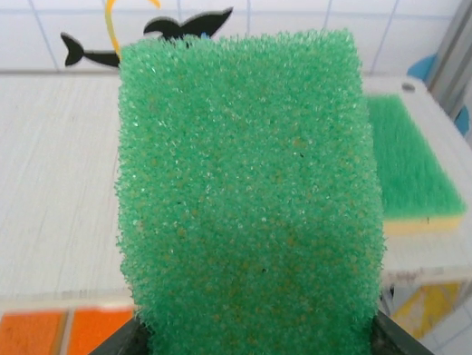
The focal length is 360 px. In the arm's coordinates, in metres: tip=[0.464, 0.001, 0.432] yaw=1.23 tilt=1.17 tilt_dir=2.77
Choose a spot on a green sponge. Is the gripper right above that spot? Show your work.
Green sponge: at (248, 210)
Going straight down, the gripper lands at: (259, 321)
Error right in the picture ≈ -0.005 m
Error up in the picture ≈ 0.016 m
Picture right, in the arm's axes = (cos(yaw), sin(yaw)) = (cos(1.23), sin(1.23)) = (0.334, 0.942)
Picture up, in the arm's axes = (-sin(yaw), cos(yaw)) = (-0.942, 0.334)
Move = error right × picture right + error up × picture up = -0.005 × (0.334, 0.942) + 0.016 × (-0.942, 0.334) = (-0.017, 0.001) m
Goal = tip + move = (0.464, 0.001) + (-0.017, 0.001) = (0.447, 0.002) m
Distance to move = √((-0.017)² + 0.001²) = 0.017 m
Lined up (within 0.02 m)? 0.017 < 0.02, so yes
